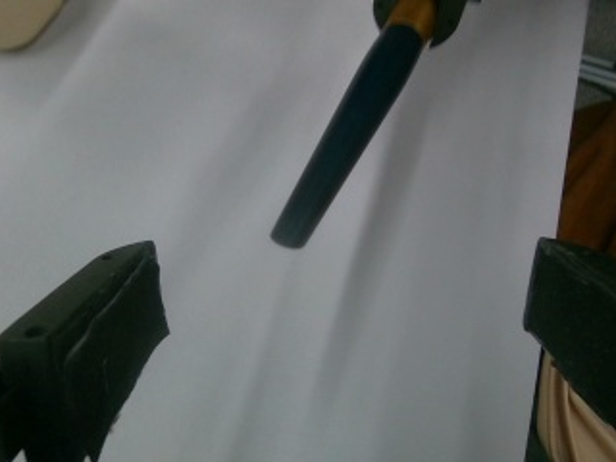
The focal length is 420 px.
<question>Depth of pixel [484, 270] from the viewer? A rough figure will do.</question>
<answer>~21 cm.</answer>
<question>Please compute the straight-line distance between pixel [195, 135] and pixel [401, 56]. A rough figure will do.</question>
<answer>~13 cm.</answer>
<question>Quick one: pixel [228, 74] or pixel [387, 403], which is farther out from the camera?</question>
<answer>Pixel [228, 74].</answer>
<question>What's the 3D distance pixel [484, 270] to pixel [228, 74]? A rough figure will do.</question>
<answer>~18 cm.</answer>
